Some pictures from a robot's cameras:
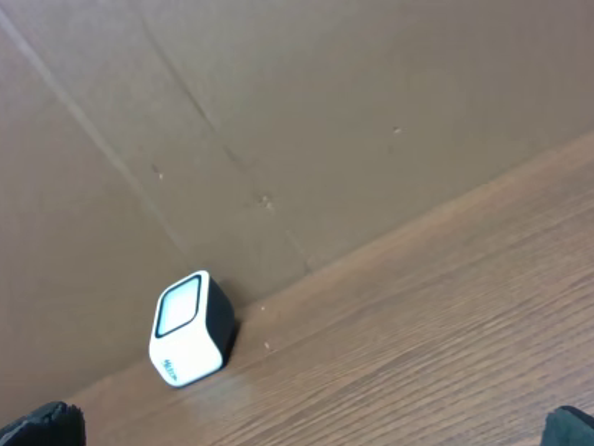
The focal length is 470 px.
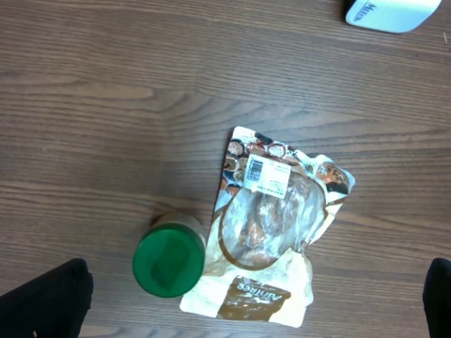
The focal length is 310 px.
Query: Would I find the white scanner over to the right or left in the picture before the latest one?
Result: left
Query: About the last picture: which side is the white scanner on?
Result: right
